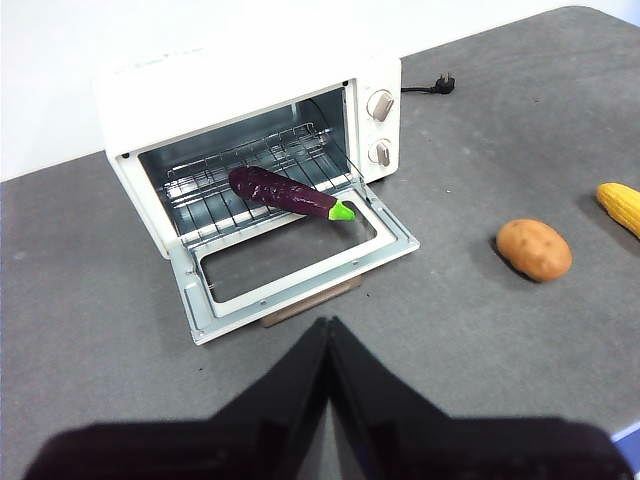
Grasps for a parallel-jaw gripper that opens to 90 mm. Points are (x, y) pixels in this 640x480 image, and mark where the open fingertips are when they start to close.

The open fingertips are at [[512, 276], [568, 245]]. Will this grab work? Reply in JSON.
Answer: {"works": true}

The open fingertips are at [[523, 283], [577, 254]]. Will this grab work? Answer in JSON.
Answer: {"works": true}

